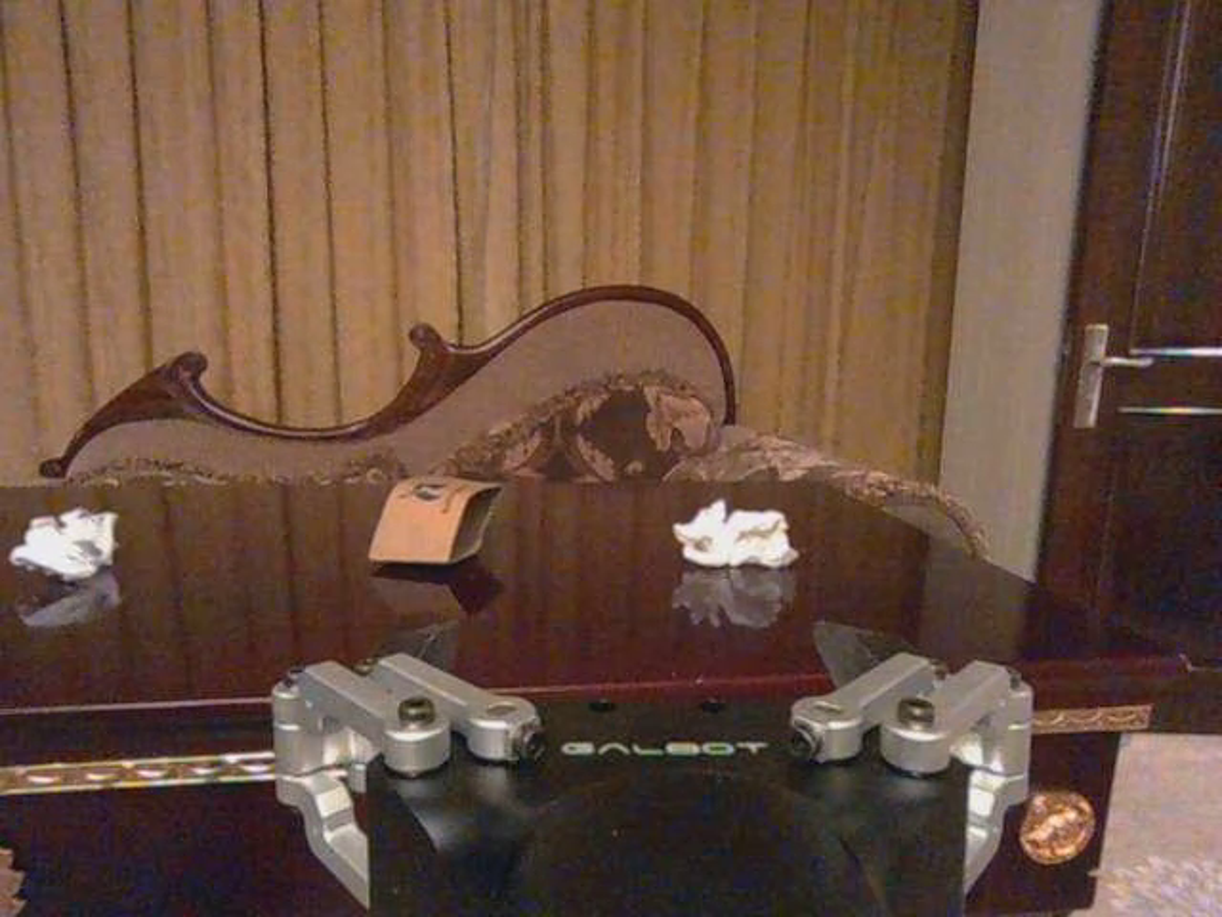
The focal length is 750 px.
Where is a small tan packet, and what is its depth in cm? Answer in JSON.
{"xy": [434, 516], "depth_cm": 50.1}
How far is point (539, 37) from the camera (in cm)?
228.3
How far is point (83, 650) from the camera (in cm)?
36.5
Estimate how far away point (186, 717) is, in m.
0.320
